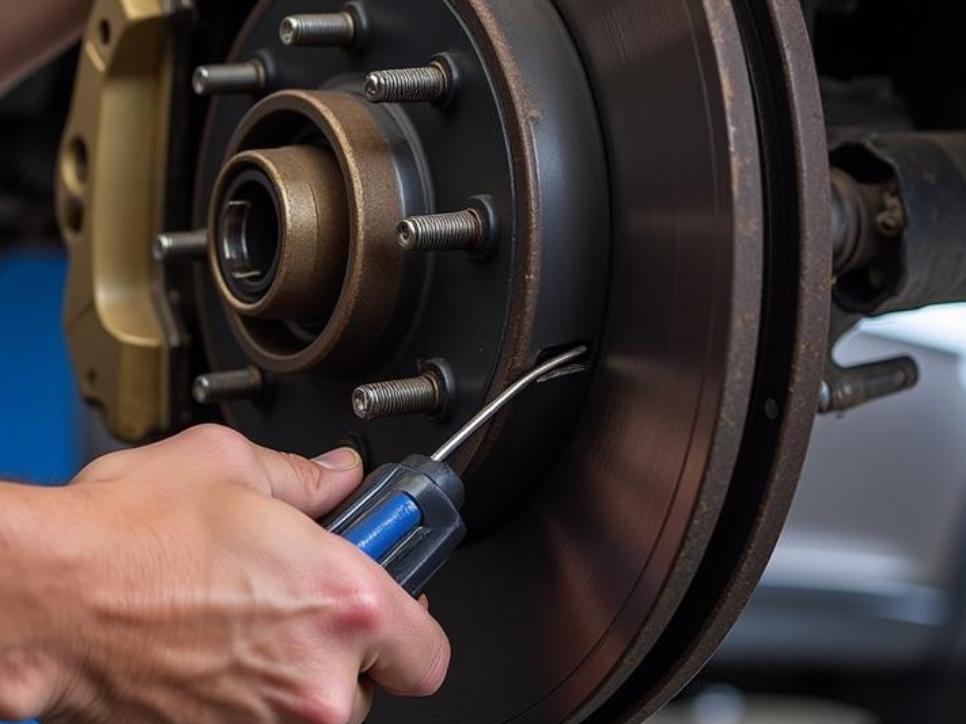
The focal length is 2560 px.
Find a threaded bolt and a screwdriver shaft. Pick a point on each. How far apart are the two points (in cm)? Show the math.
Threaded bolt: at (400, 395), depth ≈ 79.6 cm
Screwdriver shaft: at (508, 398), depth ≈ 78.1 cm
Gap across the image ≈ 3.3 cm
Depth gap = 79.6 − 78.1 = 1.5 cm
Straight-line distance = √(gap across the image² + depth gap²) = √(3.3² + 1.5²) = 3.6 cm
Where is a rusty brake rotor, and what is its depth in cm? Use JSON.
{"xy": [559, 222], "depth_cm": 78.5}
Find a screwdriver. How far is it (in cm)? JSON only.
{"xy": [428, 492], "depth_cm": 76.5}
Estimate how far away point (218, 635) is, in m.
0.712
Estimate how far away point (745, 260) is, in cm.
75.0
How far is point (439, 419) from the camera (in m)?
0.805
